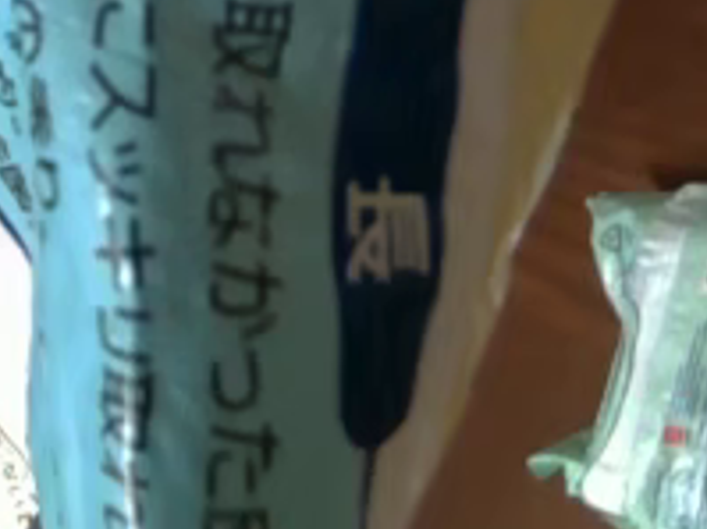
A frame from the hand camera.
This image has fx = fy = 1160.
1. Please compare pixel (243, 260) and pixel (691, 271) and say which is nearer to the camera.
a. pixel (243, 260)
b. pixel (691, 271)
a
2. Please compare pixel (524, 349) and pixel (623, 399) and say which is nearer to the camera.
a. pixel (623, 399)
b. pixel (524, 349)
a
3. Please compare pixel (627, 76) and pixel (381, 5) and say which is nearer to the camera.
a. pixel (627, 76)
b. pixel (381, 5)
b
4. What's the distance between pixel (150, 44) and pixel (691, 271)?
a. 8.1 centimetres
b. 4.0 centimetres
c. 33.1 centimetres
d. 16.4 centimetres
c
